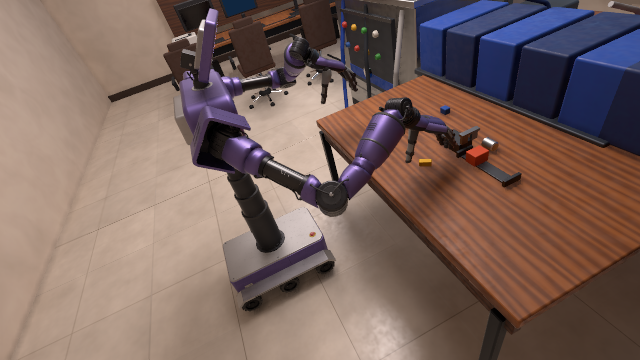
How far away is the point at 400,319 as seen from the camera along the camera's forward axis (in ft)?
5.966

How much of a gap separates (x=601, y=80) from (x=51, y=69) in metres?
6.373

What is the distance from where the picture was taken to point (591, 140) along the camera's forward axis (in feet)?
4.562

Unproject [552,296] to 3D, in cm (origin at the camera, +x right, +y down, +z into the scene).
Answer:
(71.6, 35.9, 95.2)

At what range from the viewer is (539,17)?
1753 millimetres

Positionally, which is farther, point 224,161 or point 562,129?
point 562,129

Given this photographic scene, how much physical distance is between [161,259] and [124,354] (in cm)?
76.7

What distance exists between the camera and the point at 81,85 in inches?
215.27

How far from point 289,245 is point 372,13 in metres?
2.117

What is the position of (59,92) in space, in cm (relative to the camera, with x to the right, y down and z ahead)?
(-388.4, -130.5, 461.1)

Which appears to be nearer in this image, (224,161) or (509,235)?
(509,235)

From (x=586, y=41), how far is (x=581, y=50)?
0.096 m

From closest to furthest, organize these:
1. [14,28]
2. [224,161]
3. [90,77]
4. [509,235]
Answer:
[509,235], [224,161], [14,28], [90,77]

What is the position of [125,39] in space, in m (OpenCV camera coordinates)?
(-3.852, -2.783, 6.125)

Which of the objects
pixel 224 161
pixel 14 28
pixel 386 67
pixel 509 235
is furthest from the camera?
pixel 14 28

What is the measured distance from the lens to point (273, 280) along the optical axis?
2.020m

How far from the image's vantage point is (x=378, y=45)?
276.5cm

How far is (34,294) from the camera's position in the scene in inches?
104.68

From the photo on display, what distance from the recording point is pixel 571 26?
1.571 metres

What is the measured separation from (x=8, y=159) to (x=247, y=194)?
2954 mm

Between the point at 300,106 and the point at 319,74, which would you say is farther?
the point at 319,74

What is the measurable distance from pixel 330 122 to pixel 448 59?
0.876 metres

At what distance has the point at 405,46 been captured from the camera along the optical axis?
97.82 inches
